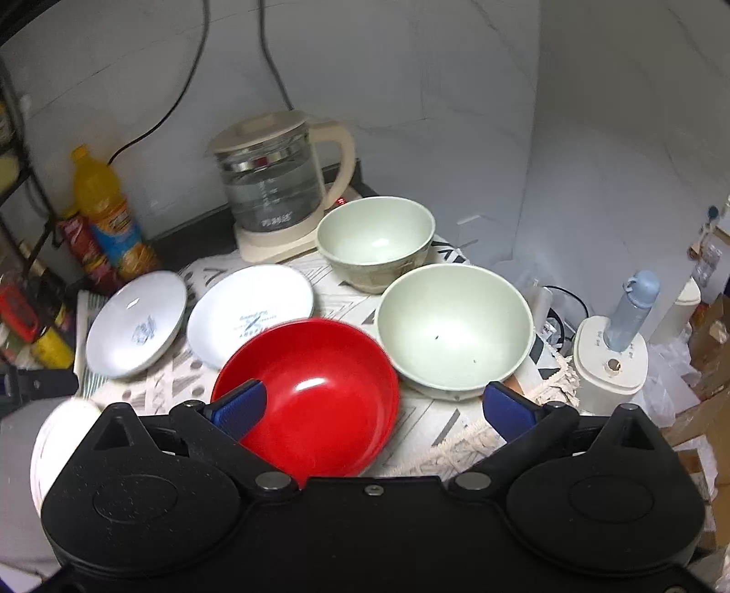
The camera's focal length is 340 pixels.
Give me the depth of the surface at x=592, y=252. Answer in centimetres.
Maybe 81.5 cm.
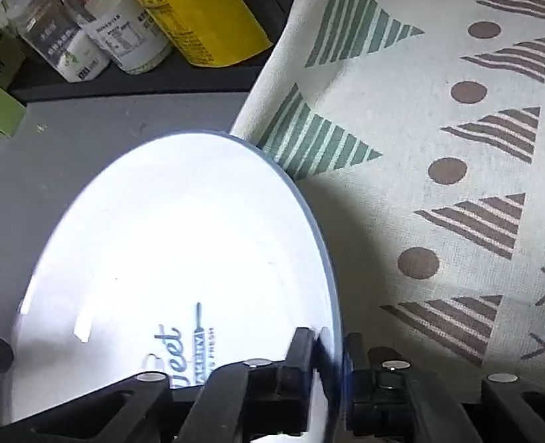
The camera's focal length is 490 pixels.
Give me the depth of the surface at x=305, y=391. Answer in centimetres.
Maybe 9.8 cm.
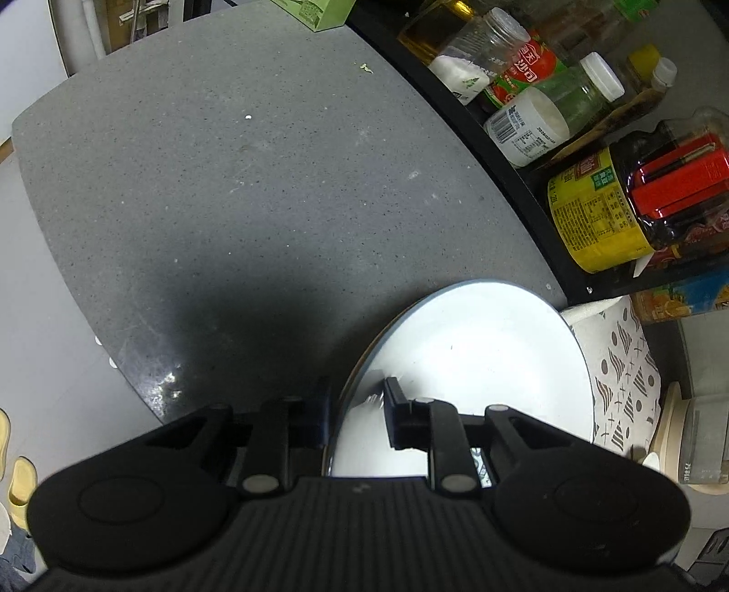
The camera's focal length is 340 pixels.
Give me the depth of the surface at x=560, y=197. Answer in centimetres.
Maybe 24.4 cm.
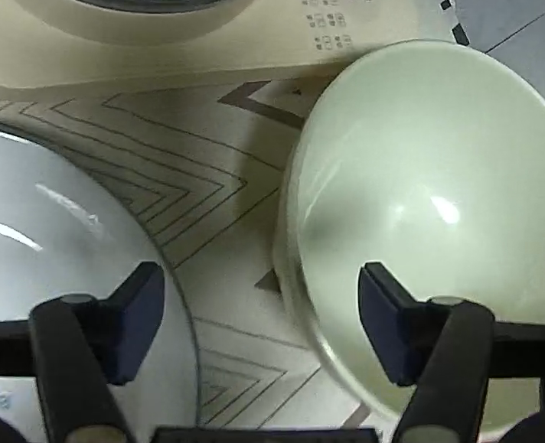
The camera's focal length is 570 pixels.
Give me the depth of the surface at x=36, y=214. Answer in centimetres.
Maybe 20.1 cm.
